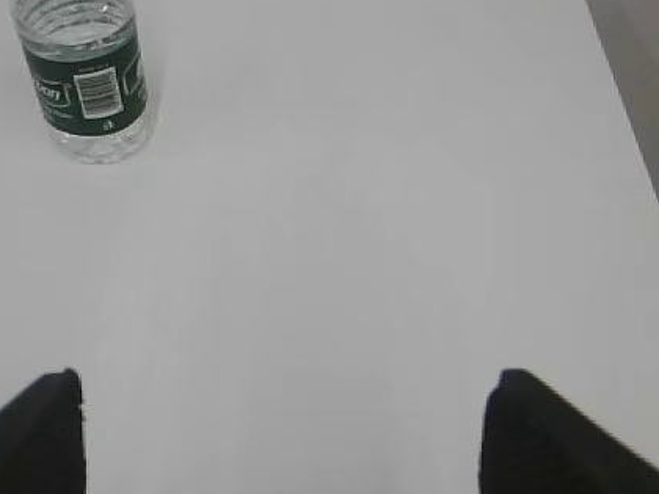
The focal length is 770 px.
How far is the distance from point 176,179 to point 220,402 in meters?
0.143

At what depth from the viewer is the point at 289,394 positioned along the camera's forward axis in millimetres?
365

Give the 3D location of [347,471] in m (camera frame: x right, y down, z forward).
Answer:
(0.008, 0.100, 0.345)

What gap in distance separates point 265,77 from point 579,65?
0.208m

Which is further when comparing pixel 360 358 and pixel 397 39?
pixel 397 39

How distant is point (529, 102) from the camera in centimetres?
49.5

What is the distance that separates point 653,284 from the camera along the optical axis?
1.367 feet

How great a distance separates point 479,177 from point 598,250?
76 mm

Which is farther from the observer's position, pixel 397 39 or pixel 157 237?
pixel 397 39

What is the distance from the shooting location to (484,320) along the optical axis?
0.397 meters

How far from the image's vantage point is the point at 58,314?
382 mm

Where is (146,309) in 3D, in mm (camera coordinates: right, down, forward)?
(-93, 32, 388)

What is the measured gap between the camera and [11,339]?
1.221ft

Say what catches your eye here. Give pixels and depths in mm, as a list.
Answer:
- bottle [80,33]: 369 mm

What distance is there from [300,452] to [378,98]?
23.9 cm

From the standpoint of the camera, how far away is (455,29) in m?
0.535

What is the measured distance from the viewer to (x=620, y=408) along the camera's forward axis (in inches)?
14.66
